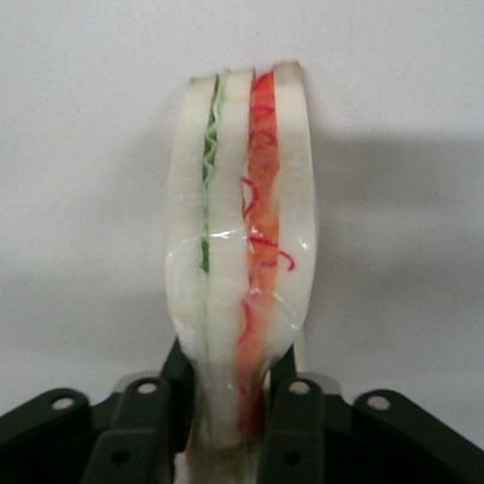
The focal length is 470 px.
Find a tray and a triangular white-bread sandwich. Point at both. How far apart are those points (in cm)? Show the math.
Tray: at (476, 57), depth ~ 19.1 cm
Triangular white-bread sandwich: at (240, 256), depth ~ 14.4 cm
Gap in the image plane ~ 12.1 cm
Depth gap = 19.1 - 14.4 = 4.7 cm
Total distance = sqrt(gap in the image plane**2 + depth gap**2) = sqrt(12.1**2 + 4.7**2) = 13.0 cm
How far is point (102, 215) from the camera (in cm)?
21.4
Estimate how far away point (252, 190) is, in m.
0.156
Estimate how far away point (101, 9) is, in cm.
18.8
